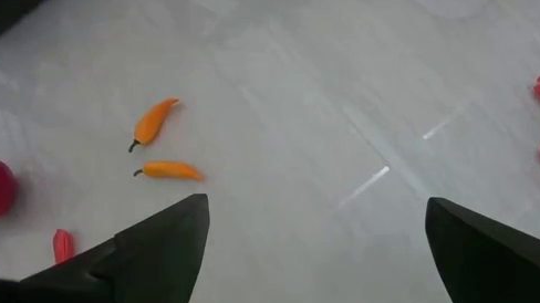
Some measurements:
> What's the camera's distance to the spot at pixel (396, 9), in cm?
Approximately 30.3 cm
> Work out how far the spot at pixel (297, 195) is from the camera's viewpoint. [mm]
Approximately 288 mm
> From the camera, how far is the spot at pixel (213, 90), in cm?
Approximately 33.9 cm
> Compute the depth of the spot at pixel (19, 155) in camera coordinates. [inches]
Approximately 15.5 in
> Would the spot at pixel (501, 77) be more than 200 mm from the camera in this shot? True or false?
True
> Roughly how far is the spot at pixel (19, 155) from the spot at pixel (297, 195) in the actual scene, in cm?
Approximately 30.9 cm
